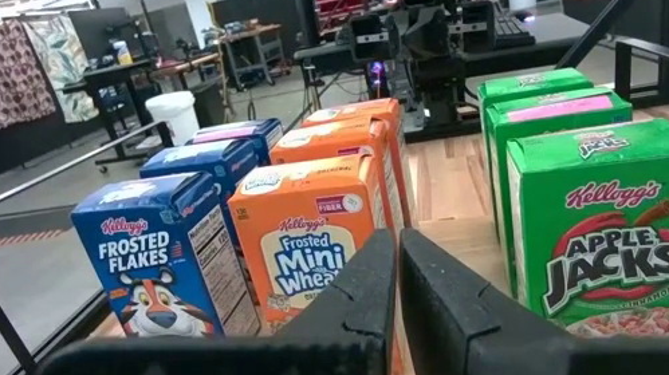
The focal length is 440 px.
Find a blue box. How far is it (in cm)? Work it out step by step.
Location: (152, 229)
Edges: (103, 285), (231, 243)
Size in pixels = sqrt((231 - 103)**2 + (285 - 243)**2) = 135 px
True size ~ 8.0 cm
Distance from the camera = focal length * true size / size in pixels = 440 * 8.0 / 135 = 26.1 cm
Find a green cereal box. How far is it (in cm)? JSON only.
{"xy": [610, 181], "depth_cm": 17.5}
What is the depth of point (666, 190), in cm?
17.2
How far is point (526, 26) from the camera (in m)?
1.312
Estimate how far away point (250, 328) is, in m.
0.291
